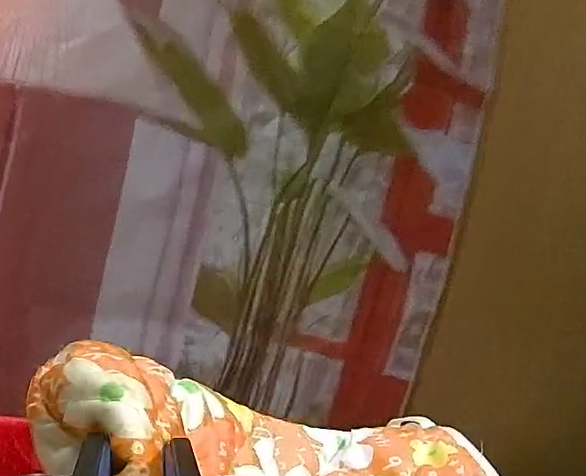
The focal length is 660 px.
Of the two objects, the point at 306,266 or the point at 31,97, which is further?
the point at 306,266

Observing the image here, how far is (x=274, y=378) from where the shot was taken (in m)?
0.677

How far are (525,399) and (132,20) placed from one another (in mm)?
590

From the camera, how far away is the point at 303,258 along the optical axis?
2.153 feet

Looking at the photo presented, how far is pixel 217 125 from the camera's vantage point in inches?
23.14

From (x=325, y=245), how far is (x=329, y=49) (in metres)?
0.191

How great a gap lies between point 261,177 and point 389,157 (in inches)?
5.57

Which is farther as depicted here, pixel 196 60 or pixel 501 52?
pixel 501 52

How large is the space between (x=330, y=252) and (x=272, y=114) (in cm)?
15.1

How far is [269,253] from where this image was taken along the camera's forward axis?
64.1 cm

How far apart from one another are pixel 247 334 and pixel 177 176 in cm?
17.5

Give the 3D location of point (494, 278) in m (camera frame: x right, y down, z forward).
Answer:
(0.233, 0.041, 0.733)

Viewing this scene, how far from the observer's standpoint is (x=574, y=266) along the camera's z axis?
2.342ft

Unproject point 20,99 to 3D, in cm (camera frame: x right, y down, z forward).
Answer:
(-22.0, -11.9, 50.7)

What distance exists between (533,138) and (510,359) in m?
0.249

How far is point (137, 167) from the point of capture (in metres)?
0.565

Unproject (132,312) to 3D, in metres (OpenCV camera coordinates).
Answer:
(-0.147, 0.069, 0.596)

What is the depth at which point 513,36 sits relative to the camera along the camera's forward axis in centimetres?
70.0

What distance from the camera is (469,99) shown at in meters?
0.696

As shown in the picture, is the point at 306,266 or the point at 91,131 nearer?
the point at 91,131

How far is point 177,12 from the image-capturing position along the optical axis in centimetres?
54.7
